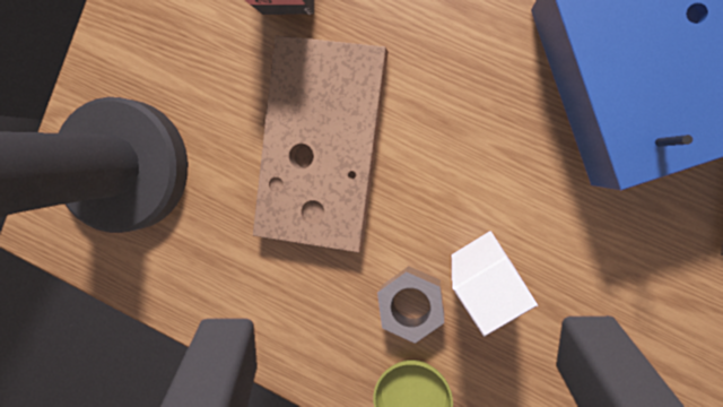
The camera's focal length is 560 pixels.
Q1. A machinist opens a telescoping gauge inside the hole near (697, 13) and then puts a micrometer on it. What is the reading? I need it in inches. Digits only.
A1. 0.4

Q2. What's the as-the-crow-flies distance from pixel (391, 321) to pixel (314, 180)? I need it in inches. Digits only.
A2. 3.9

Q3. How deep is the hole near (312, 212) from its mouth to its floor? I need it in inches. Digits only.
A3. 0.2

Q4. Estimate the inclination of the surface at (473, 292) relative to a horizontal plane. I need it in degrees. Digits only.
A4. 0

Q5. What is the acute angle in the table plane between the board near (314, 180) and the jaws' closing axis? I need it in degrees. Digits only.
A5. 82

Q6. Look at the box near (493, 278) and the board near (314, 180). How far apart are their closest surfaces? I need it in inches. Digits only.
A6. 2.3

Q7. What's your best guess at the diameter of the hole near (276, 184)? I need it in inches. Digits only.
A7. 0.4

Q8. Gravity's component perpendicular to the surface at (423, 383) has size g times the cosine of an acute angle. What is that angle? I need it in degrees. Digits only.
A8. 0

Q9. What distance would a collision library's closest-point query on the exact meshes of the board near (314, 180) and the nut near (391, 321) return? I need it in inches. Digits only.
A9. 1.0

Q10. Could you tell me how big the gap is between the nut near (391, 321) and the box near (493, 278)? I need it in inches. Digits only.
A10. 0.6

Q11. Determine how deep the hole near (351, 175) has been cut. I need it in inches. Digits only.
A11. 0.2

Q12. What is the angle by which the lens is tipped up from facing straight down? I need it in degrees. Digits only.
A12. 10

